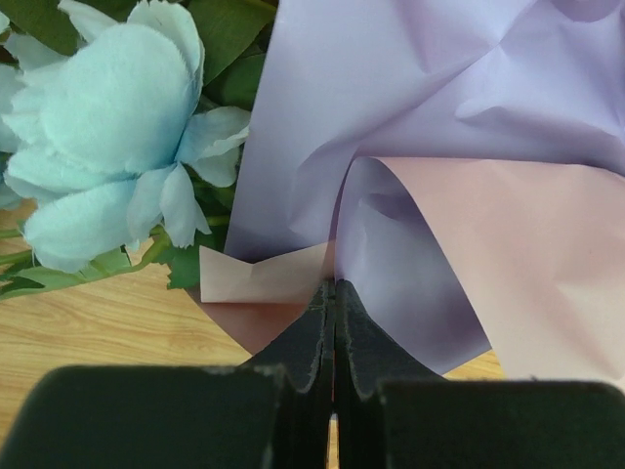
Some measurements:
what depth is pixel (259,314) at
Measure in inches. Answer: 5.7
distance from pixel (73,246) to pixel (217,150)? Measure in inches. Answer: 1.8
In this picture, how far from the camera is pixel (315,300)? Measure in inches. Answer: 4.7
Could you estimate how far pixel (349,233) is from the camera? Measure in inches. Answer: 5.7
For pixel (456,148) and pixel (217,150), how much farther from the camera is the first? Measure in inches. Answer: 1.5
